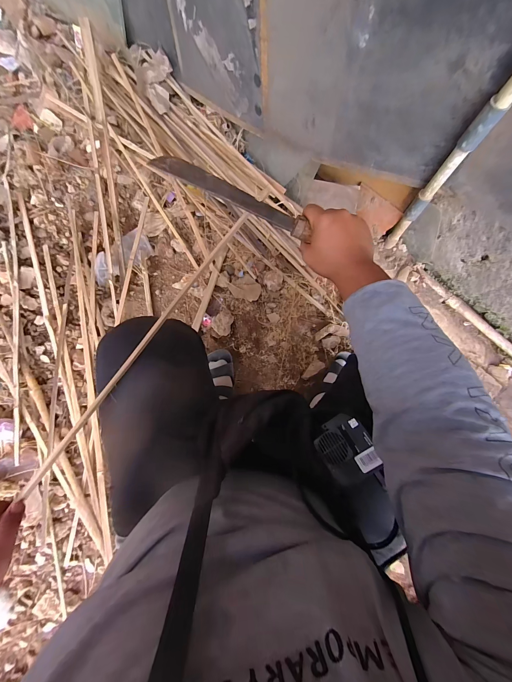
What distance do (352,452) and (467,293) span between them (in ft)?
2.265

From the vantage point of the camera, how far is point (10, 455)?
0.717 metres

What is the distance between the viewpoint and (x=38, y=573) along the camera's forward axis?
674 millimetres

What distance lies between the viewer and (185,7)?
0.695 meters

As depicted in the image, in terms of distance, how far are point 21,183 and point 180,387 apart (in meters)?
1.013

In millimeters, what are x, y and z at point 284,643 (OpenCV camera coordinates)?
(19, 207, 179)

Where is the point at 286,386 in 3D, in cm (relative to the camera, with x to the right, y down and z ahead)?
(9.1, 13.6, 78.0)

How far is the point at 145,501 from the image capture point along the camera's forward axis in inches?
15.42

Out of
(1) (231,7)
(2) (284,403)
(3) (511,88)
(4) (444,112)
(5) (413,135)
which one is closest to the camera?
(2) (284,403)

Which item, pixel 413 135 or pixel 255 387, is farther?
pixel 255 387

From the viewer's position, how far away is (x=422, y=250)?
761 millimetres

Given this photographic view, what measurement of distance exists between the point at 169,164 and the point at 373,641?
0.516m

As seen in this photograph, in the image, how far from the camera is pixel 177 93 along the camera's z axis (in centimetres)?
90.3

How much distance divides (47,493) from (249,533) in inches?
28.56

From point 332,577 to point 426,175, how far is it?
0.746 meters

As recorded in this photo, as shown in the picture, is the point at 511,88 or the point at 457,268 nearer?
the point at 511,88

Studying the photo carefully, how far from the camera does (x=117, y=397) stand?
378mm

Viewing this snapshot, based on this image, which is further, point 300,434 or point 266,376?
point 266,376

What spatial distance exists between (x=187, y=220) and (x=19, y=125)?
0.720 m

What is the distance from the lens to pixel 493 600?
0.169m

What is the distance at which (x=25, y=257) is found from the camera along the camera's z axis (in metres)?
0.823

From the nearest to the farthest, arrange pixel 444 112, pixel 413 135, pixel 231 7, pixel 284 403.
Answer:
1. pixel 284 403
2. pixel 444 112
3. pixel 413 135
4. pixel 231 7

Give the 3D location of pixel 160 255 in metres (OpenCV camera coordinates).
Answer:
(-0.311, -0.280, 0.859)
